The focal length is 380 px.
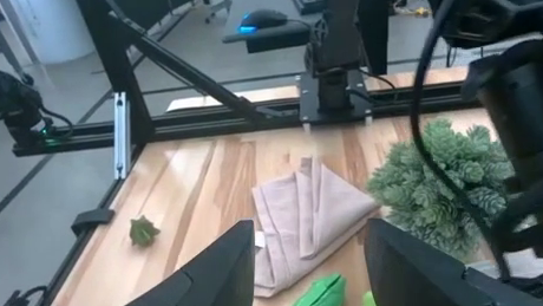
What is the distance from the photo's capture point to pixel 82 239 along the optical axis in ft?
1.751

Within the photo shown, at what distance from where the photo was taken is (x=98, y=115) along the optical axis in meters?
3.016

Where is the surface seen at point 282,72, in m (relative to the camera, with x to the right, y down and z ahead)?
(0.087, -0.619, 2.996)

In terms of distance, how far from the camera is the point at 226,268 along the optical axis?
7.3 cm

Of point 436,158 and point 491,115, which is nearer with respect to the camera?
point 491,115

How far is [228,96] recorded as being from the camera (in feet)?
2.222

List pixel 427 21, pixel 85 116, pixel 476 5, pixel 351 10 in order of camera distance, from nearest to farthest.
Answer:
pixel 476 5 < pixel 351 10 < pixel 85 116 < pixel 427 21

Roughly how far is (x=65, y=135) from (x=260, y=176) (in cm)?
44.5

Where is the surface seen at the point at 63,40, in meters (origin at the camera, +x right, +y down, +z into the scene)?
(-2.127, -1.142, 3.943)

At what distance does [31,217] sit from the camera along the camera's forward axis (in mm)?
2013

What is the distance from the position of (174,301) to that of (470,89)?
0.838ft

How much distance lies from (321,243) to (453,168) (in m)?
0.163

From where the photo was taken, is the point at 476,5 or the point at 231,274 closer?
the point at 231,274

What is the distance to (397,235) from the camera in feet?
0.301

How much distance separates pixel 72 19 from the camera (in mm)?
3846

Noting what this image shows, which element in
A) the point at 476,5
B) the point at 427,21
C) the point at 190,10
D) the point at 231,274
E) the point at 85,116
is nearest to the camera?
the point at 231,274

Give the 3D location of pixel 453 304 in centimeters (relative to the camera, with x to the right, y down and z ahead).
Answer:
(3.0, 2.5, 6.1)

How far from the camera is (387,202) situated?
1.220 feet

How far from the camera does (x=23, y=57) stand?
391.4 cm

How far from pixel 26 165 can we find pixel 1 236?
0.717 metres

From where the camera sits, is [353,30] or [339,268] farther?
[353,30]

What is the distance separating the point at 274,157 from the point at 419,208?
308 millimetres

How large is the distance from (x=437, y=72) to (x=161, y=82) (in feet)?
9.330
